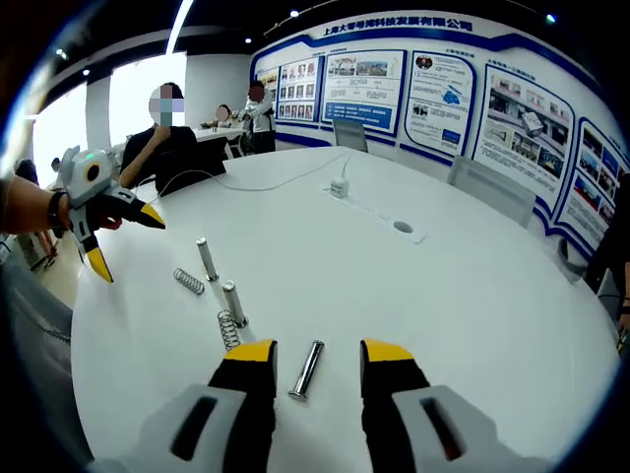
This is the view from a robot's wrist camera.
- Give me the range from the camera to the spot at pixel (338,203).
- 43.9 centimetres
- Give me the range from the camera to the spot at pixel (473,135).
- 127.3 centimetres
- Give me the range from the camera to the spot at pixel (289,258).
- 28.1 centimetres
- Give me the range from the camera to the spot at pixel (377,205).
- 45.3 centimetres
